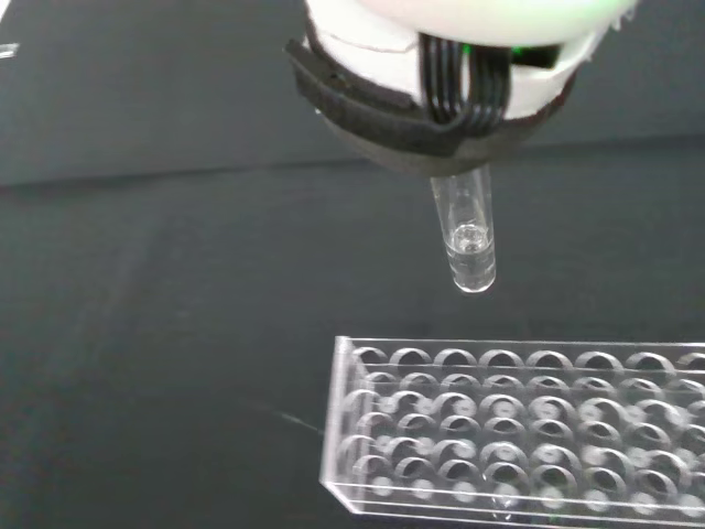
[request] Distance, the point at (1, 52) to the rack at (517, 441)?
[reply] They're about 65.2 cm apart.
[request] the point at (430, 328) further than 76 cm from cam
Yes or no?
[reply] No
[request] What's the z-distance of the point at (267, 248) from the camera?
[reply] 51.1 cm from the camera.
[request] Checking: how far is the point at (1, 52) from my camera right now?
[reply] It's roughly 71.3 cm from the lens.
[request] What's the camera depth reading for the point at (523, 345)?
[reply] That's 42.7 cm.
